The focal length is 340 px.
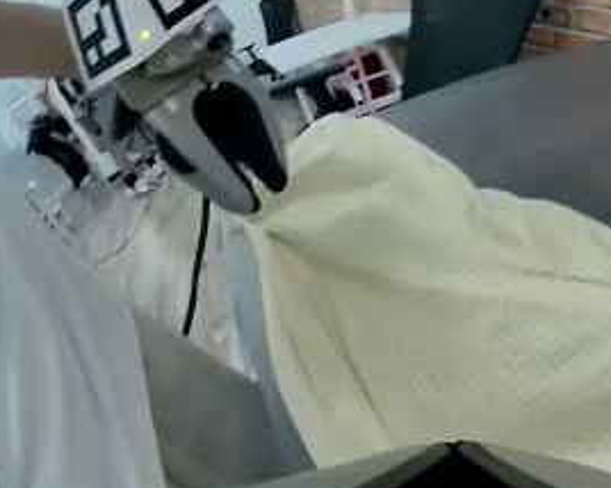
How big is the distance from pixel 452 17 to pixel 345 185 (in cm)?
73.7

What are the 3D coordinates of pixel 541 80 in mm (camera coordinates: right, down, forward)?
(331, -265, 415)

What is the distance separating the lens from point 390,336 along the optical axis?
215 millimetres

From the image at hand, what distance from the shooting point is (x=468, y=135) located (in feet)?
1.199

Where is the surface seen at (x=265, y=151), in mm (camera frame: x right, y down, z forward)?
(-34, -74, 292)

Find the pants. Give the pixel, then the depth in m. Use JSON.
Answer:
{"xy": [555, 315], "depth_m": 0.158}

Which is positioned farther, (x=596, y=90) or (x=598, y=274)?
(x=596, y=90)

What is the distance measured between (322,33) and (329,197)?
4.687ft

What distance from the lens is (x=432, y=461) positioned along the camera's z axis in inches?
3.47

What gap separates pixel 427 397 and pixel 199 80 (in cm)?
26.5

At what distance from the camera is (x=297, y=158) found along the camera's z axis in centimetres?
39.6

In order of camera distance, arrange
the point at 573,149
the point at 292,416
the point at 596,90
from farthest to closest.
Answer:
1. the point at 596,90
2. the point at 573,149
3. the point at 292,416

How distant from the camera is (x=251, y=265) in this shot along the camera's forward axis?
0.357 meters

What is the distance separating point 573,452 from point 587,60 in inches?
25.10

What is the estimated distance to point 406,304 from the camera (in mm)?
224

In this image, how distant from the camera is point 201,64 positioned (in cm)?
25.8

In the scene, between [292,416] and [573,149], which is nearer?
[292,416]

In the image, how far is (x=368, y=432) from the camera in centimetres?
18.2
